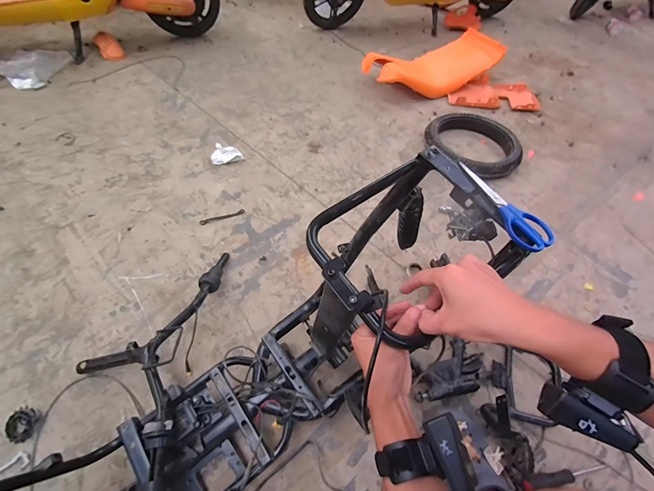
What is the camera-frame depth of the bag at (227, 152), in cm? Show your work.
Edge pixels: (210, 158), (244, 158)
True size parallel to the image plane ~ 12.0 cm
Apparent size = 244 - 210 = 34 px
Focal length ~ 320 px
Depth = focal length * true size / apparent size = 320 * 12.0 / 34 = 112.9 cm
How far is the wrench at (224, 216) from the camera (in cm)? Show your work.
Edge pixels: (199, 223), (245, 210)
True size parallel to the image plane ~ 14.8 cm
Apparent size = sqrt((245 - 199)**2 + (223 - 210)**2) = 48 px
Depth = focal length * true size / apparent size = 320 * 14.8 / 48 = 98.7 cm
